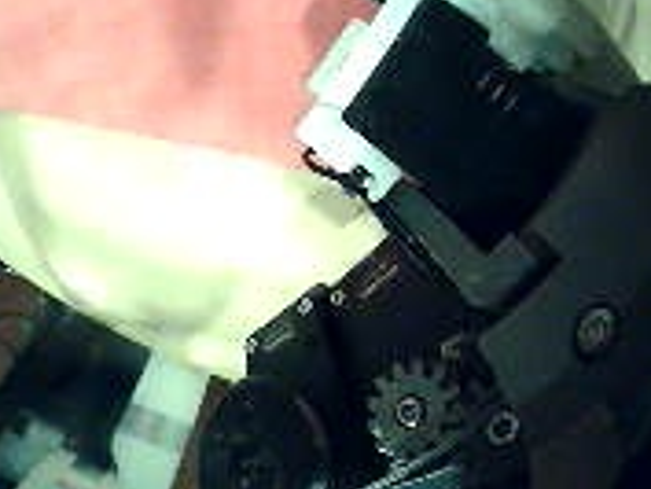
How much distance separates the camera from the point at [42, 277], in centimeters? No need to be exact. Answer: It's 23 centimeters away.
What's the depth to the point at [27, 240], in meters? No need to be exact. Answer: Its depth is about 0.17 meters.
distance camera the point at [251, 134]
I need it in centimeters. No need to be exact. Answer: It's roughly 10 centimeters from the lens.
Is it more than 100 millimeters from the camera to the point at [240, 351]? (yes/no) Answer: yes
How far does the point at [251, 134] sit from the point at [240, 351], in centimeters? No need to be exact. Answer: Looks like 24 centimeters.
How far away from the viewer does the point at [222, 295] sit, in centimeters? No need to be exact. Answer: 19 centimeters.
